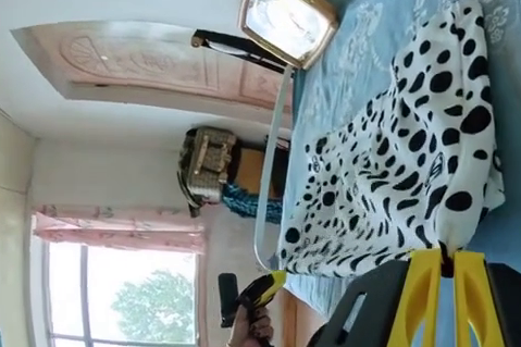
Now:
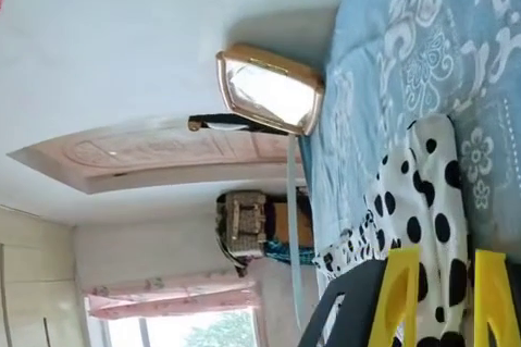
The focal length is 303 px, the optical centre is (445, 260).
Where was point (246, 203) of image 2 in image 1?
[215, 141]
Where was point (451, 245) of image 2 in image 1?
[475, 55]
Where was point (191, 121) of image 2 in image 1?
[196, 35]
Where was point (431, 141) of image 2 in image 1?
[468, 11]
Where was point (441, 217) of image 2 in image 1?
[469, 44]
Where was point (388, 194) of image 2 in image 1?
[425, 44]
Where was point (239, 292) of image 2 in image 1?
[187, 234]
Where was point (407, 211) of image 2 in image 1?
[439, 50]
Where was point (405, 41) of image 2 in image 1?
out of view
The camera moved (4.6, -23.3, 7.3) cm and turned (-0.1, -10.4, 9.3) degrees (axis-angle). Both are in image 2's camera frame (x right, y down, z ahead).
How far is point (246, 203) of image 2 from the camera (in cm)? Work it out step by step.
Same point in image 1: (215, 141)
Lens distortion: too large to triangulate
Depth ≈ 240.8 cm
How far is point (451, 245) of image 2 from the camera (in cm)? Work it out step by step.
Same point in image 1: (475, 55)
Lens distortion: too large to triangulate
Depth ≈ 22.3 cm
